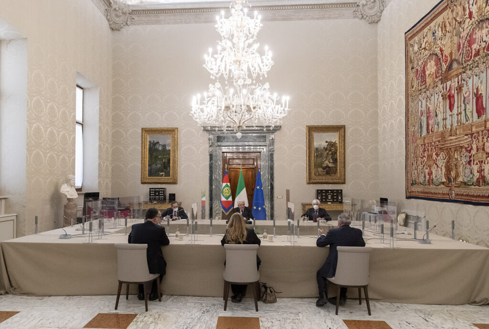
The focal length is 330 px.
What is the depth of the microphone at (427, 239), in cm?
518.8
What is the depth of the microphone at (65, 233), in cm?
547.3
